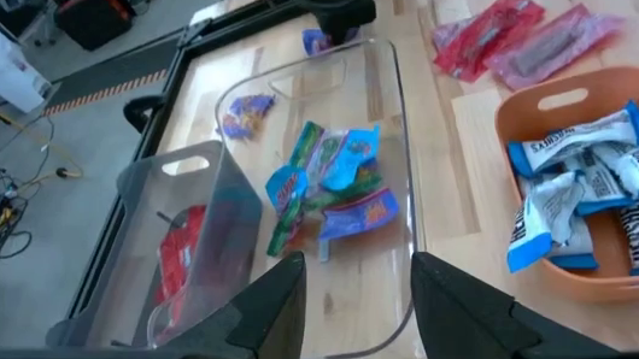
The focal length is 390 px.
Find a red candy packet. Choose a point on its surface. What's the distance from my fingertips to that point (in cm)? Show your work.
Where the fingertips would meet: at (360, 268), depth ≈ 11.0 cm
Red candy packet: at (539, 53), depth ≈ 37.1 cm
Forward = object depth − fingertip depth = 37.1 − 11.0 = 26.1 cm
Right of the fingertips ≈ 19.6 cm
Down from the fingertips ≈ -15.9 cm
Distance = √(forward² + right² + down²) = √(26.1² + 19.6² + (-15.9)²) = 36.3 cm
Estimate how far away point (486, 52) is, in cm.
40.1
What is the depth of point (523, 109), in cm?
29.4
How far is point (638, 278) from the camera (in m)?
0.193
